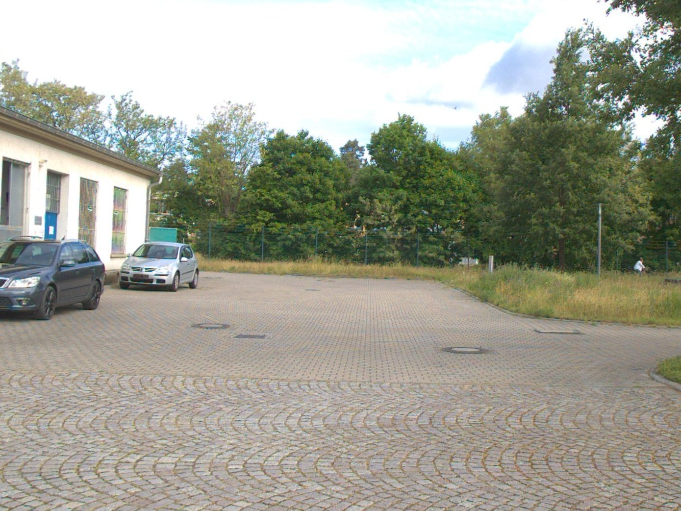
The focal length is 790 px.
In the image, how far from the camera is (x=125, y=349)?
12.0m

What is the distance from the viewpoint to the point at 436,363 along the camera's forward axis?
10983 mm

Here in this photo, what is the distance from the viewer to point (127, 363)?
33.4 ft

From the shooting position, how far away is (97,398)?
7776 mm

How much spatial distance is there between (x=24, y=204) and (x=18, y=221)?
0.47 metres

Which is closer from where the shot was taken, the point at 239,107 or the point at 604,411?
the point at 604,411

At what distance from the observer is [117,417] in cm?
706

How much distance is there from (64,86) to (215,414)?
57.8 metres

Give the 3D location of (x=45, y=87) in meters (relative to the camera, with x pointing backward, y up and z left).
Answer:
(-61.05, 12.18, 22.30)

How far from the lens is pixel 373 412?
24.3 ft

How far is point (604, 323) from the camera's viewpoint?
56.6ft

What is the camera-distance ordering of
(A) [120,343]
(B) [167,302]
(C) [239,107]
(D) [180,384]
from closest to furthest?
(D) [180,384], (A) [120,343], (B) [167,302], (C) [239,107]

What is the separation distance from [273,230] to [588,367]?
47449mm

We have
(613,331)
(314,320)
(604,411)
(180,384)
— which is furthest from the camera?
(314,320)

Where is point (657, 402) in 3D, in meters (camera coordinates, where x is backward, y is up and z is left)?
(-8.06, -1.45, -3.28)

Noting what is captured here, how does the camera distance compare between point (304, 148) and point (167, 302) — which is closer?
point (167, 302)

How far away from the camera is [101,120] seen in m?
59.3

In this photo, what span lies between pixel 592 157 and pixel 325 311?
27159 millimetres

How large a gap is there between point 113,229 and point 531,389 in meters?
21.4

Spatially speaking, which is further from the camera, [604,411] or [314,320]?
[314,320]

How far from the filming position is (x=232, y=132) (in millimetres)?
59241

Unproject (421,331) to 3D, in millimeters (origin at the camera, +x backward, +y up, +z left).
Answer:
(-15683, -1433, -1620)

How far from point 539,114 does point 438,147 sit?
56.0ft
